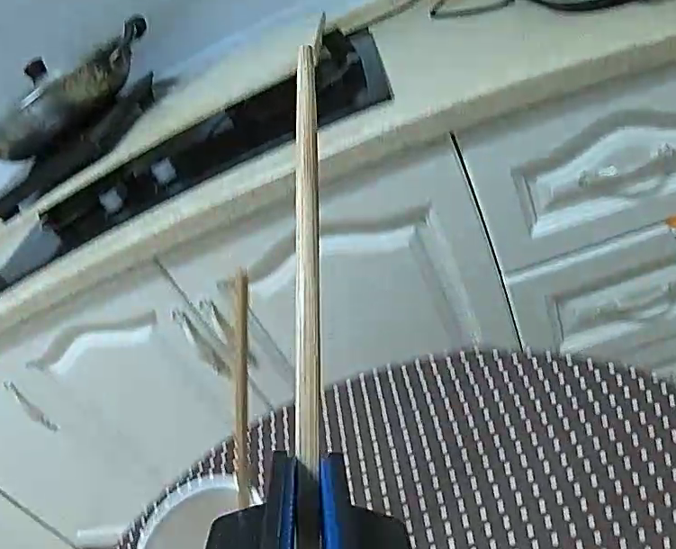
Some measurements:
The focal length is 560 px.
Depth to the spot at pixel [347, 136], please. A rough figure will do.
61 cm
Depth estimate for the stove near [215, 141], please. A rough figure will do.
78 cm
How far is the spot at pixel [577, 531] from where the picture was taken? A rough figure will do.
27 cm
